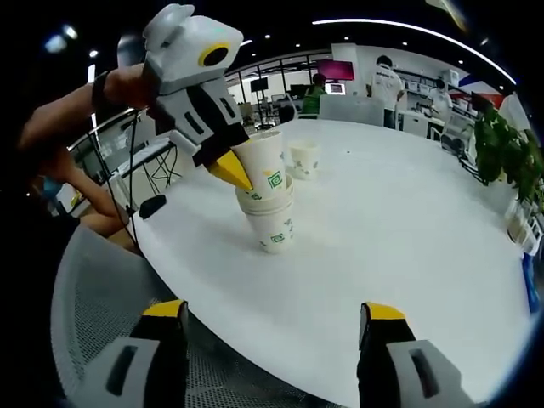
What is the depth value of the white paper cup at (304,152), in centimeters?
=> 37.1
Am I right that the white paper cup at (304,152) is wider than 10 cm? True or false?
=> false
